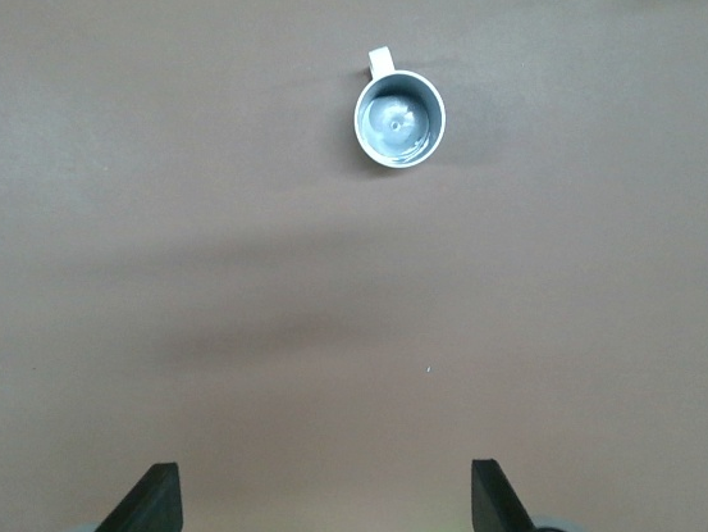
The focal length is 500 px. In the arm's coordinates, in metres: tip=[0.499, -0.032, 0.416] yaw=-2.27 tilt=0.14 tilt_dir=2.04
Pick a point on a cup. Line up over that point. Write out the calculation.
Cup: at (401, 109)
Spot straight below the gripper: (367, 249)
Error right in the image ≈ 0.037 m
Error up in the image ≈ 0.153 m
Image right, in the arm's axes = (cos(yaw), sin(yaw)) = (cos(-2.27), sin(-2.27)) = (-0.644, -0.765)
Image up, in the arm's axes = (-sin(yaw), cos(yaw)) = (0.765, -0.644)
Move = error right · image right + error up · image up = 0.037 · (-0.644, -0.765) + 0.153 · (0.765, -0.644) = (0.093, -0.127) m
Target = tip + move = (0.499, -0.032) + (0.093, -0.127) = (0.592, -0.159) m
Distance to move = √(0.093² + (-0.127)²) = 0.157 m
Lined up to begin with (within 0.02 m)? 0.157 ≥ 0.02, so no
